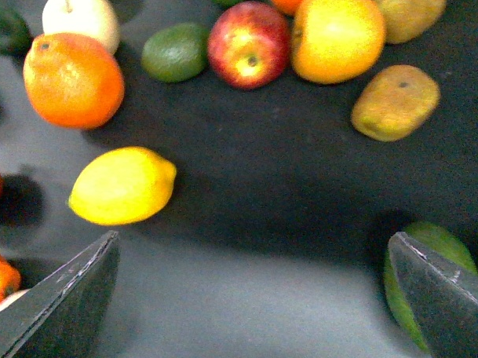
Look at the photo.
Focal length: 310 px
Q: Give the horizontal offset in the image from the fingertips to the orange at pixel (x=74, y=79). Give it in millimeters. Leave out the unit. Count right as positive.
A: -154
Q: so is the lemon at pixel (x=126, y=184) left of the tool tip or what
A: yes
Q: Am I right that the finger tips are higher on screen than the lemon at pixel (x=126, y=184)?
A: no
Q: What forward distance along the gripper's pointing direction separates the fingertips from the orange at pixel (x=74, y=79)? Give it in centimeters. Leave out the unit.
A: 22.5
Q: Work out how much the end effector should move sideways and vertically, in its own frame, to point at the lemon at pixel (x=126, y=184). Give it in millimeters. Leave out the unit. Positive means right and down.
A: [-92, 69]
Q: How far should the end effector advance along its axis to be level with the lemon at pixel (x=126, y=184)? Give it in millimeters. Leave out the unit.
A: 144
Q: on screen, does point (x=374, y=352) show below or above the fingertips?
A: below
